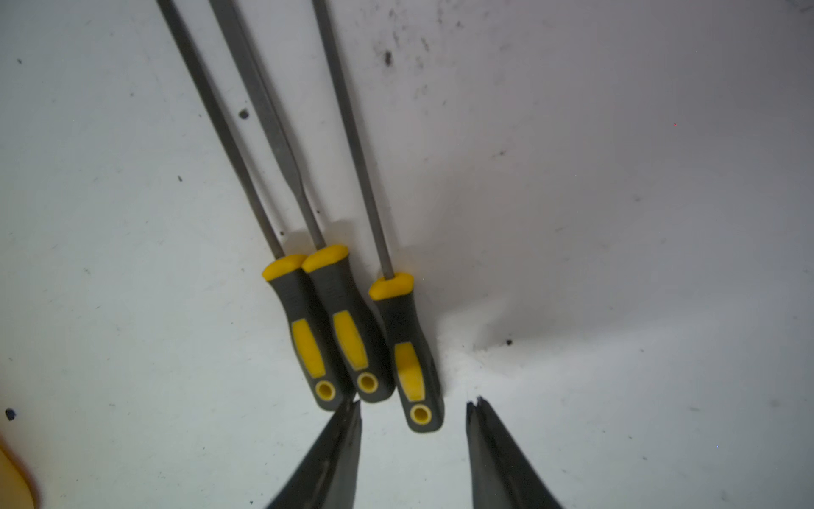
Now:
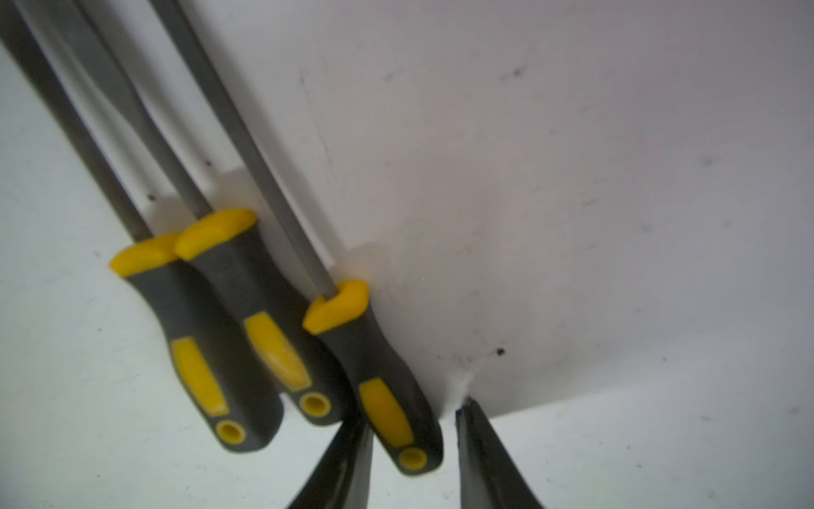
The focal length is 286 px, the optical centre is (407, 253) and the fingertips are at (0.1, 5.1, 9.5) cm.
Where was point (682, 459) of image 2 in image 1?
[681, 452]
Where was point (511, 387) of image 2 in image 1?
[519, 373]
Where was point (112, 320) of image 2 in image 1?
[241, 316]
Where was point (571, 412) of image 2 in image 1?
[571, 398]
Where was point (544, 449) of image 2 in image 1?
[553, 435]
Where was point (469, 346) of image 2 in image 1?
[485, 338]
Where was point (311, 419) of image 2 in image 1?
[364, 396]
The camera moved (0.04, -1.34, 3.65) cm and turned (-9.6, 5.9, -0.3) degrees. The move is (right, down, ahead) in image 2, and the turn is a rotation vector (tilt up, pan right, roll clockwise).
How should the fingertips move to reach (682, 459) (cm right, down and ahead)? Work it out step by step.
Match in image 1: (681, 452)
Lens distortion: small
Corrected for the turn = (681, 452) rotated by (9.6, -5.9, 0.3) degrees = (608, 377)
Disparity in y = 377 - 459 = -82 px
Pixels from centre = 377 - 253 = 124 px
Depth = (focal length * move down - pixels from centre * move ahead) / disparity = (286 * (-1.34) - 124 * 3.65) / (-82) = (-383.24 - 452.6) / (-82) = -835.84 / (-82) = 10.2 cm
Right of the camera: about 9.8 cm
Down from the camera: about 6.9 cm
Offset = (right, down, depth) - fingertips = (9.8, 6.9, 10.2) - (0.1, 5.1, 9.5) = (9.7, 1.8, 0.7) cm
Would the fingertips close on that exact spot? no
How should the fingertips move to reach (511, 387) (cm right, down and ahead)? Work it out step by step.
Match in image 1: (519, 373)
Lens distortion: small
Corrected for the turn = (519, 373) rotated by (9.6, -5.9, 0.3) degrees = (481, 317)
Disparity in y = 317 - 387 = -70 px
Pixels from centre = 317 - 253 = 64 px
Depth = (focal length * move down - pixels from centre * move ahead) / disparity = (286 * (-1.34) - 64 * 3.65) / (-70) = (-383.24 - 233.6) / (-70) = -616.84 / (-70) = 8.8 cm
Right of the camera: about 3.2 cm
Down from the camera: about 3.9 cm
Offset = (right, down, depth) - fingertips = (3.2, 3.9, 8.8) - (0.1, 5.1, 9.5) = (3.1, -1.2, -0.7) cm
Would the fingertips close on that exact spot? maybe
